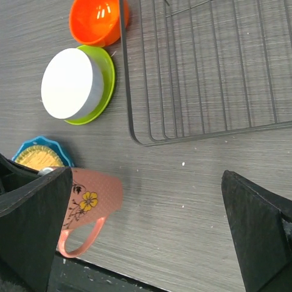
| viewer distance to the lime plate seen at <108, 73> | 0.46 m |
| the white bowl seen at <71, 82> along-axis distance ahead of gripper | 0.27 m |
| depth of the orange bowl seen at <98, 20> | 0.46 m |
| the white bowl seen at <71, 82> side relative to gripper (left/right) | Left |
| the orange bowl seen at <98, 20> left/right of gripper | Left |
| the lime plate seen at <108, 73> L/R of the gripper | Left |
